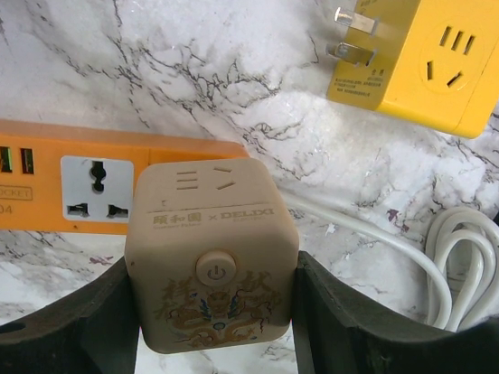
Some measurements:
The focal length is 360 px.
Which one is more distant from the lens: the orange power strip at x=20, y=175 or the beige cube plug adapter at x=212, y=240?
the orange power strip
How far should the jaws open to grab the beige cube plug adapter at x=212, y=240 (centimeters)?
~6cm
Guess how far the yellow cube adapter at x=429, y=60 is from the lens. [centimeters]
~15cm
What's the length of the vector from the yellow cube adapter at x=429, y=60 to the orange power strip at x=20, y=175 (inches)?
~8in
